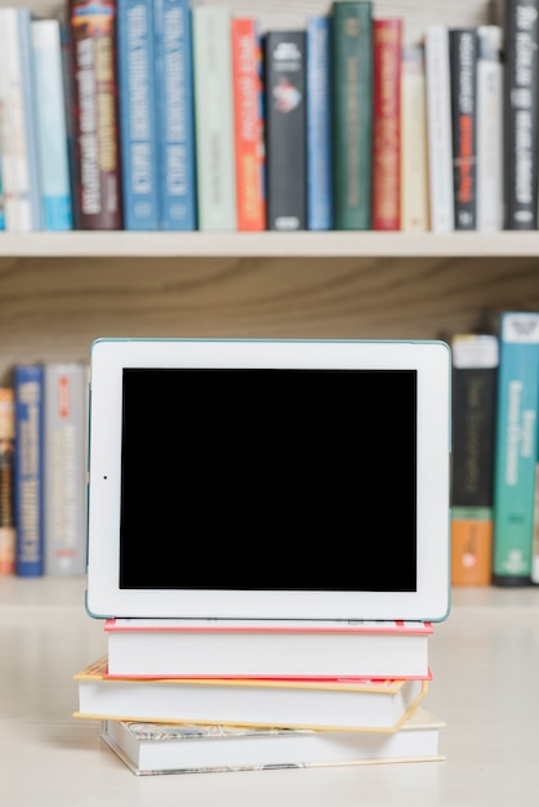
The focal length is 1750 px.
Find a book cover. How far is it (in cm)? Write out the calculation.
Location: (249, 700)
Opposite edges: (79, 695), (417, 705)
Size in pixels = √((417 - 79)² + (705 - 695)²) = 338 px
Physical size ≈ 23.4 cm
Depth = focal length × physical size / size in pixels = 1750 × 23.4 / 338 = 121.2 cm
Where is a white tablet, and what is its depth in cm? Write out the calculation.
Location: (270, 478)
Opposite edges: (89, 478), (448, 481)
Size in pixels = √((448 - 89)² + (481 - 478)²) = 359 px
Physical size ≈ 25.4 cm
Depth = focal length × physical size / size in pixels = 1750 × 25.4 / 359 = 123.8 cm
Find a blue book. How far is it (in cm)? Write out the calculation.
Location: (30, 471)
Opposite edges: (30, 365), (30, 576)
Size in pixels = 576 - 365 = 211 px
Physical size ≈ 21.0 cm
Depth = focal length × physical size / size in pixels = 1750 × 21.0 / 211 = 174.2 cm
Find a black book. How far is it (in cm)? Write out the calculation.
Location: (464, 124)
Opposite edges: (462, 29), (464, 227)
Size in pixels = √((464 - 462)² + (227 - 29)²) = 198 px
Physical size ≈ 18.9 cm
Depth = focal length × physical size / size in pixels = 1750 × 18.9 / 198 = 167.0 cm
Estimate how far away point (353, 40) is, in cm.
163.9
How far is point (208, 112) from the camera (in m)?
1.643
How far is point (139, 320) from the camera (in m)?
1.827
